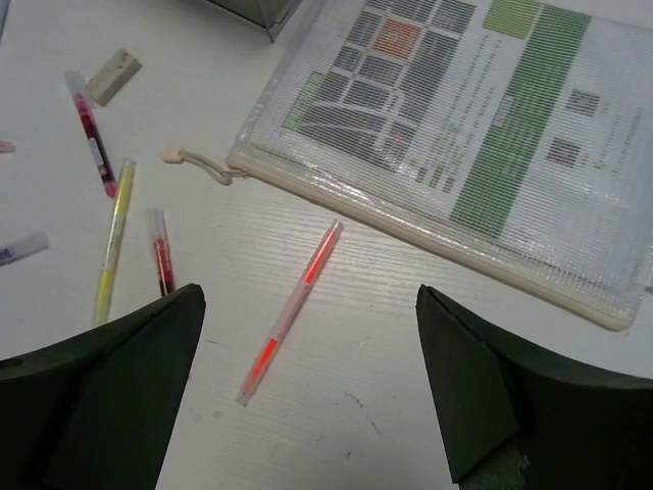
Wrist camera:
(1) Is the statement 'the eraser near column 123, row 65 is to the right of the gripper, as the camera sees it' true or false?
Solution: false
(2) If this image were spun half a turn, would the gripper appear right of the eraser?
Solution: no
